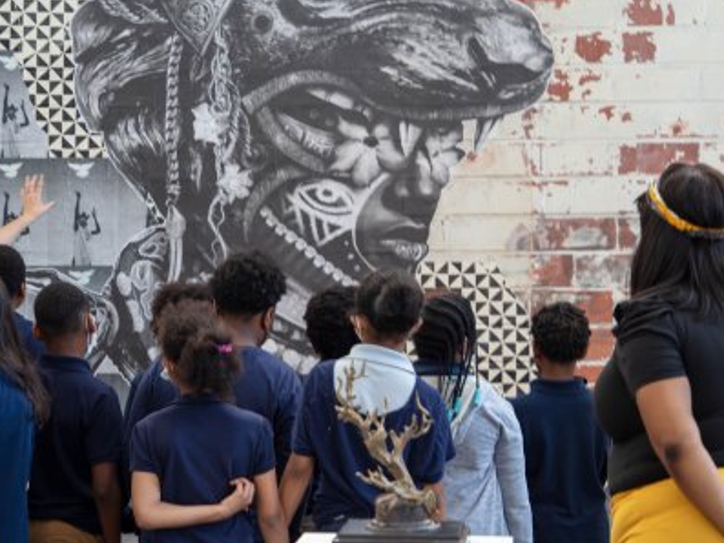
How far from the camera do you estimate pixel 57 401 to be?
5.17 meters

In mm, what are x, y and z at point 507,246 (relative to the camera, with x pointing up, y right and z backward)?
(102, 602, -7045)

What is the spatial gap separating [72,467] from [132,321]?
6.25 ft

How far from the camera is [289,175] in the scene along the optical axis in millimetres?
7053

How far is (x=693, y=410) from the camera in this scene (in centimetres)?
388

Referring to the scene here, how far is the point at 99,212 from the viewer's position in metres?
7.04

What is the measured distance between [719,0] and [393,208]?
1.58 metres

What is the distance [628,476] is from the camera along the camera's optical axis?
396 centimetres

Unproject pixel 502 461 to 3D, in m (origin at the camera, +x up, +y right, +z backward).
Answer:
(-0.57, 0.42, -5.11)

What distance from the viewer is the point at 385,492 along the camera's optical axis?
4528mm

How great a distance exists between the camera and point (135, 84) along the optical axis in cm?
707

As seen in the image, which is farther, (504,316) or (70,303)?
(504,316)

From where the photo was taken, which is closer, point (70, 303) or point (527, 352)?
point (70, 303)

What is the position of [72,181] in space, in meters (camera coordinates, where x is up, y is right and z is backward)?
(0.38, -1.21, -7.05)

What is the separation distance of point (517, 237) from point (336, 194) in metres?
0.77

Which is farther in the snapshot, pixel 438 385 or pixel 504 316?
pixel 504 316

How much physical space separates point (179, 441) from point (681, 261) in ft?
4.99

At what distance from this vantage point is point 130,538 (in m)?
6.90

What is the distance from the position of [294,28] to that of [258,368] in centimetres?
224

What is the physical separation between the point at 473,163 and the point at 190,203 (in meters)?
1.19

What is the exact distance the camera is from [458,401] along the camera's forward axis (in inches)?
200
